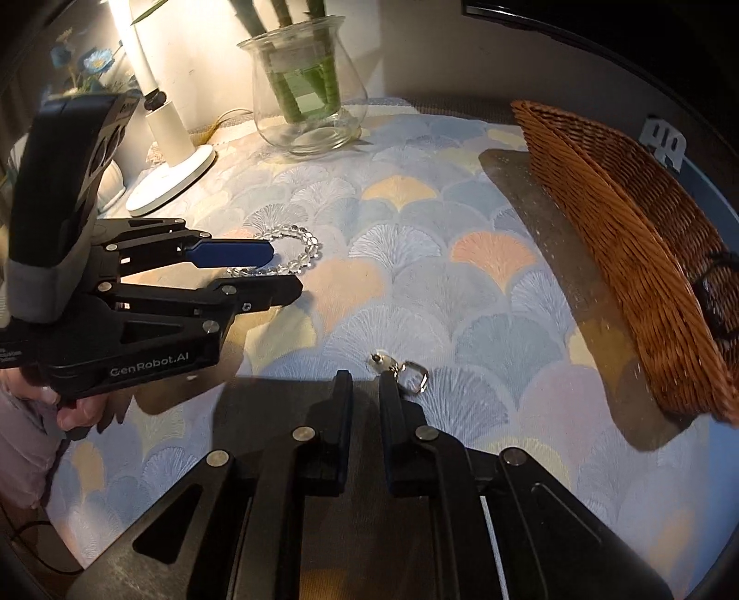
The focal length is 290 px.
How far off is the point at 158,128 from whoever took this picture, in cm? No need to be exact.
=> 26 cm
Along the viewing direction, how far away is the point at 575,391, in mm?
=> 113 mm
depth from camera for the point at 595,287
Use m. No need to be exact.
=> 0.15 m
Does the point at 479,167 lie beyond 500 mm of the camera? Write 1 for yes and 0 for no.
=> 0
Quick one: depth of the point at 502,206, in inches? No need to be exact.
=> 8 in
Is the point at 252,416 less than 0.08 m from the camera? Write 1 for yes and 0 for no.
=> 0
